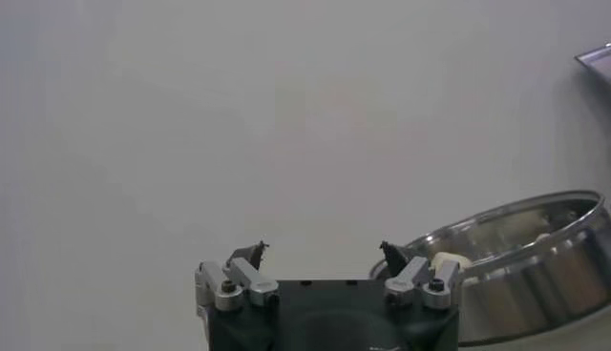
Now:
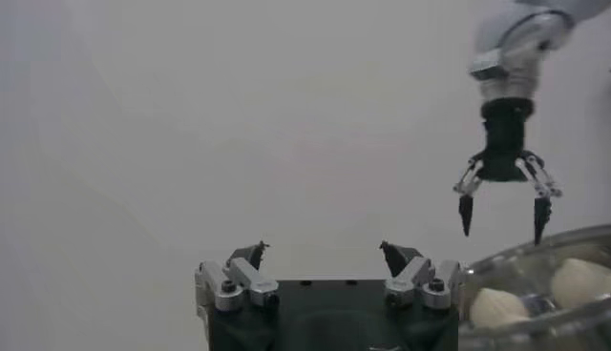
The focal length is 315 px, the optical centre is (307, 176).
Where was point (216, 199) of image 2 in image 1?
[192, 168]
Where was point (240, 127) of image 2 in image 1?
[218, 97]
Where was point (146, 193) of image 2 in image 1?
[121, 159]
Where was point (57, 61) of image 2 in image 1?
[24, 18]
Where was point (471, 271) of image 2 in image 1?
[431, 237]
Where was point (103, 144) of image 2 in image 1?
[76, 108]
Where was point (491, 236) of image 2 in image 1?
[456, 211]
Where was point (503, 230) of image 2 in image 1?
[468, 206]
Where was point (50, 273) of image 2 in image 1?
[21, 236]
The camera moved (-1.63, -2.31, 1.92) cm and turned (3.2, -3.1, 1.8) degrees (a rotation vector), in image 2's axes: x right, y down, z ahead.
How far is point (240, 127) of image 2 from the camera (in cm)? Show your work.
Match in image 1: (218, 97)
Lens distortion: small
Without the rotation = (218, 97) rotated by (-3.2, 3.1, -1.8) degrees = (235, 119)
Disparity in y = 119 - 127 = -8 px, too small to triangulate
Depth by eye ≈ 76.4 cm
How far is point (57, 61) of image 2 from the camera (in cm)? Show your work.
Match in image 1: (24, 18)
Lens distortion: small
Without the rotation = (24, 18) rotated by (-3.2, 3.1, -1.8) degrees = (56, 54)
Disparity in y = 54 - 61 = -7 px, too small to triangulate
Depth by eye ≈ 75.7 cm
